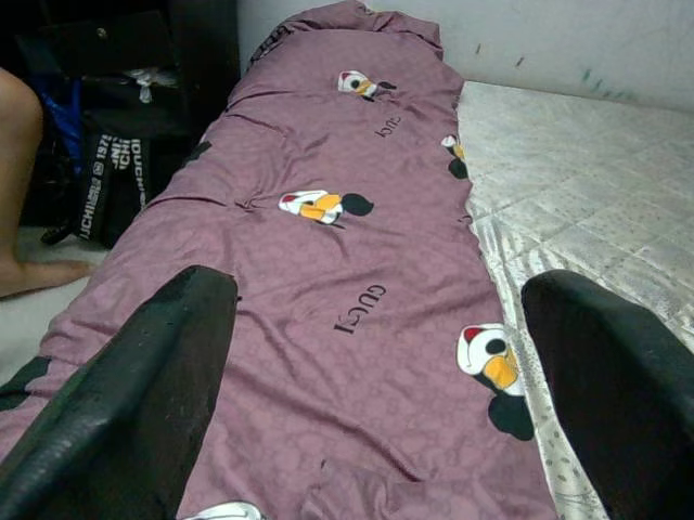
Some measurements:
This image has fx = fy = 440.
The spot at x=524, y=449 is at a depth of 0.402 m.
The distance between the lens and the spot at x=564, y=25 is 1.143 m.
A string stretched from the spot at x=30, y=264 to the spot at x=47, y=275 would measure 0.039 m.
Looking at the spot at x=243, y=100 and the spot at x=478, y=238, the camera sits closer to the spot at x=478, y=238.
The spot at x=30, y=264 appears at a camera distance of 0.991 m.
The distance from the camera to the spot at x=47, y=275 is 1.008 m.
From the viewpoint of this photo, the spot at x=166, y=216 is 0.625 m away.
